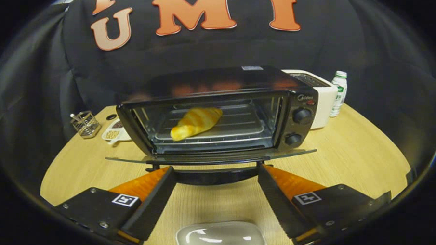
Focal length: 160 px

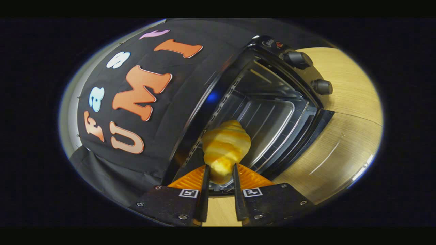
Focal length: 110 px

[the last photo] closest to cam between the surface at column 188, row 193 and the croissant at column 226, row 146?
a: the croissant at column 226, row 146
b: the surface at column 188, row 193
b
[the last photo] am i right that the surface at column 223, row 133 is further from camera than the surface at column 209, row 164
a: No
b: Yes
b
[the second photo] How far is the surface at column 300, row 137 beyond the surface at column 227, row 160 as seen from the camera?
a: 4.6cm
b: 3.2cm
b
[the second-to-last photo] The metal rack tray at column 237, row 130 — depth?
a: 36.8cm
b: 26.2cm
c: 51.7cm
a
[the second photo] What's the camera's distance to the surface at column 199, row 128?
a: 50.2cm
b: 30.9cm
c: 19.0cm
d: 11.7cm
d
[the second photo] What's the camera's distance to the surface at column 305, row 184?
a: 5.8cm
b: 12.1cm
b
